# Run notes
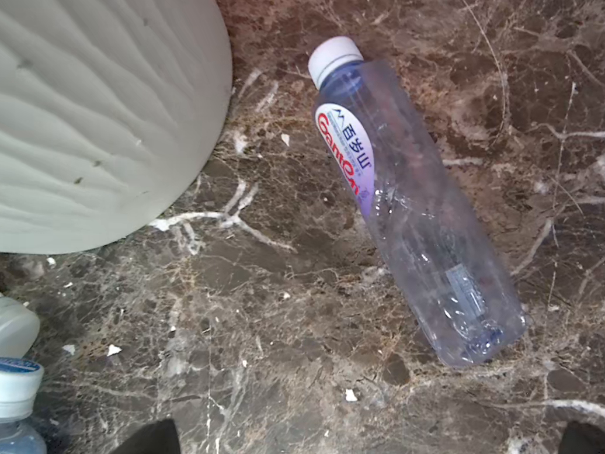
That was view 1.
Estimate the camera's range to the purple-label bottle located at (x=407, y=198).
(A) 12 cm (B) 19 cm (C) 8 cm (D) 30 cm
B

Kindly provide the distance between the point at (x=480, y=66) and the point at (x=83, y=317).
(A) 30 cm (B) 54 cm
A

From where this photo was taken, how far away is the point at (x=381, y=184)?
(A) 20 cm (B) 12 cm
A

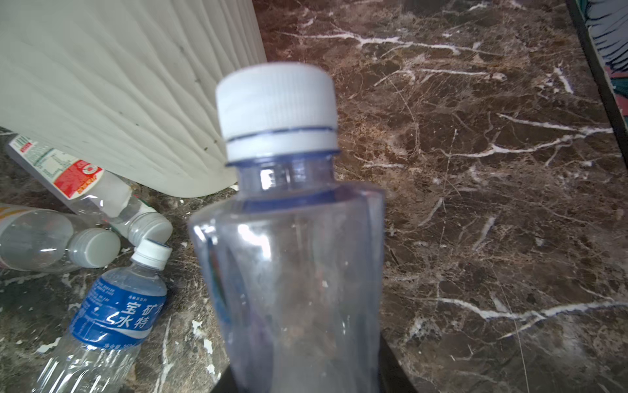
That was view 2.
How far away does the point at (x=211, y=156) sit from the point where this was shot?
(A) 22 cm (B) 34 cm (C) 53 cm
A

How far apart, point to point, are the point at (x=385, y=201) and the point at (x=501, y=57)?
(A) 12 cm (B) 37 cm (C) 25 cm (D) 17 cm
C

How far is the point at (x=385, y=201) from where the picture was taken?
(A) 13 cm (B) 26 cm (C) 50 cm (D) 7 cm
B

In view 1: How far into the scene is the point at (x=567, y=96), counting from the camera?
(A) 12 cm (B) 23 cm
B

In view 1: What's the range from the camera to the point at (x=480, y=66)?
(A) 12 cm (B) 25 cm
B

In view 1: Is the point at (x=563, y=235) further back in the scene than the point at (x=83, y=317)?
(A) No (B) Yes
A

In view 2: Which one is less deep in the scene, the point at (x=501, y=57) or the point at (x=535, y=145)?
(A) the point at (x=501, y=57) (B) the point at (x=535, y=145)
B

